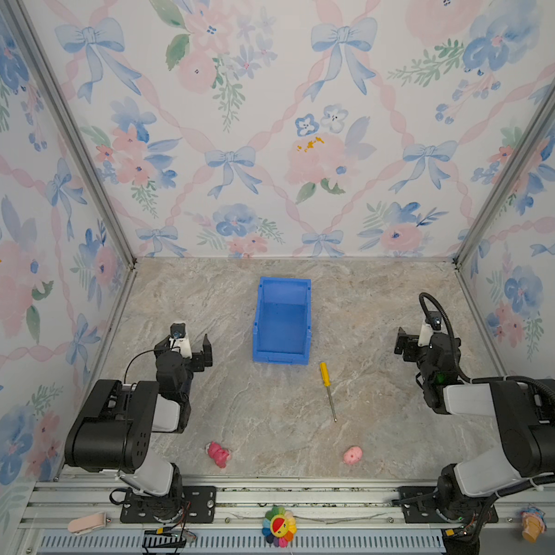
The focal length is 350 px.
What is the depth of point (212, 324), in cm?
105.5
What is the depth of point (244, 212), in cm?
110.9
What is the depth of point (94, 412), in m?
0.486
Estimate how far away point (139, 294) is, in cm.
113.5
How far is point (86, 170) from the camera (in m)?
0.953
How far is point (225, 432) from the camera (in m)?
0.856
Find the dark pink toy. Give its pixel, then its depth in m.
(221, 456), 0.790 m
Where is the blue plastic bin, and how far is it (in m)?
(283, 320), 1.072 m
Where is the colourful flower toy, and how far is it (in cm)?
(278, 517), 72.8 cm
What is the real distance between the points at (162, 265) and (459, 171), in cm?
99.3
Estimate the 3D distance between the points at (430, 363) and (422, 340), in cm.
10.5
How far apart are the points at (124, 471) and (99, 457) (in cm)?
3.7
